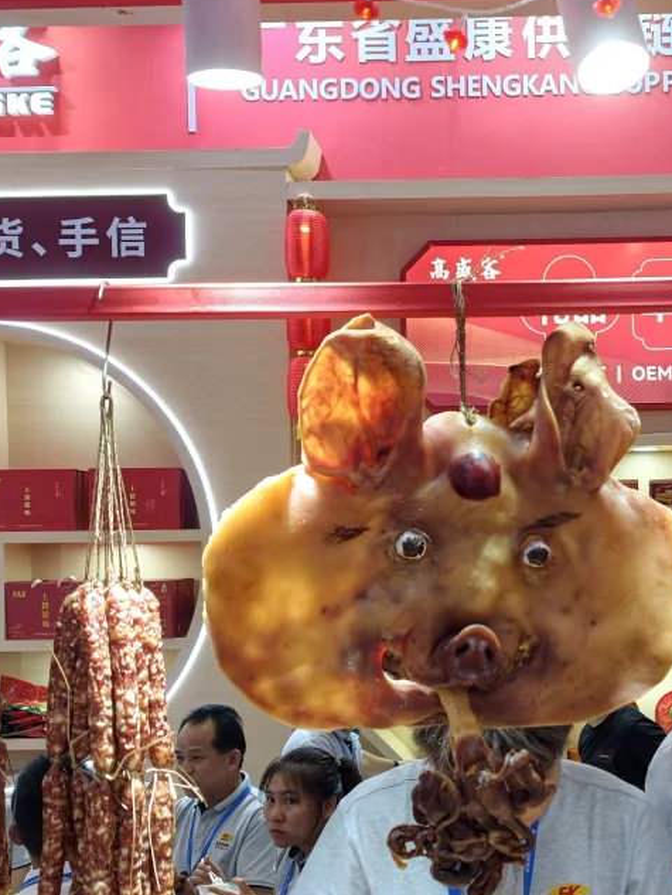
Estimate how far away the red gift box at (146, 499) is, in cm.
488.0
